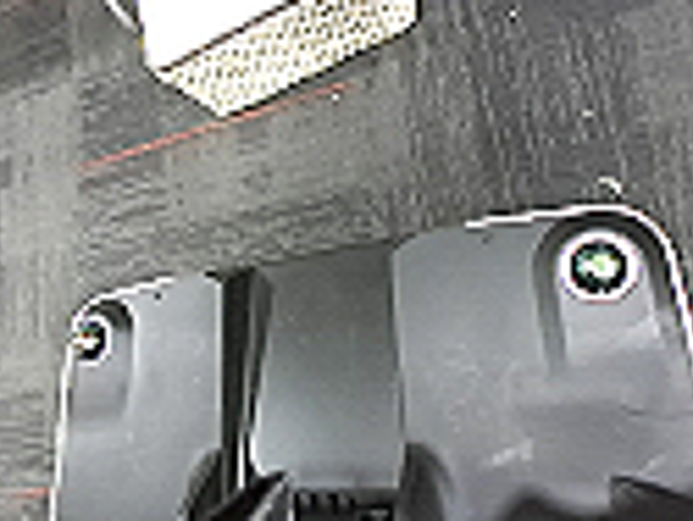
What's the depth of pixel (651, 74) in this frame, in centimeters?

roughly 61.2 centimeters

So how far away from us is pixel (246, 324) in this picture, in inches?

roughly 21.4 inches

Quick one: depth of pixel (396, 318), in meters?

roughly 0.442 meters

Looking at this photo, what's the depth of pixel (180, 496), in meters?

roughly 0.500 meters

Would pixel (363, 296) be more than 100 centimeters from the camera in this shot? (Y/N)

N

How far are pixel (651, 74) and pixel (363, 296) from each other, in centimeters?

roughly 48.7 centimeters

